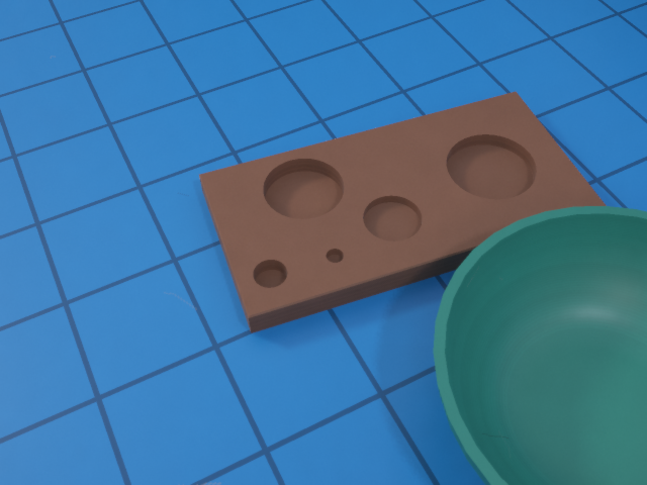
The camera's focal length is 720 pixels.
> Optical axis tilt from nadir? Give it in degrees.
38
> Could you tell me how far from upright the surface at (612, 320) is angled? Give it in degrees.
58
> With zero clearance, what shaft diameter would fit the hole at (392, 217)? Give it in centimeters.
2.0
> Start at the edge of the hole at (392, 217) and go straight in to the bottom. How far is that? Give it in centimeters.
0.3
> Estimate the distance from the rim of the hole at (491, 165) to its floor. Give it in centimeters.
0.5
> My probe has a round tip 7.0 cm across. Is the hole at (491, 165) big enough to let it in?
No.
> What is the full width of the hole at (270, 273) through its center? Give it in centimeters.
1.1
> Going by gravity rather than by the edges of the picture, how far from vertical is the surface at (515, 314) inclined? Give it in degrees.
46
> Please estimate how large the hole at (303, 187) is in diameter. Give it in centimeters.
2.9
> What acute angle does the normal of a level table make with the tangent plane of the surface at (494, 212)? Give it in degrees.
90
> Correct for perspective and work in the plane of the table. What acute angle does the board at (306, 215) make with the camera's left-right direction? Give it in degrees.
20
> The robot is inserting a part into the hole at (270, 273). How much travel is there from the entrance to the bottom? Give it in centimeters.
0.6
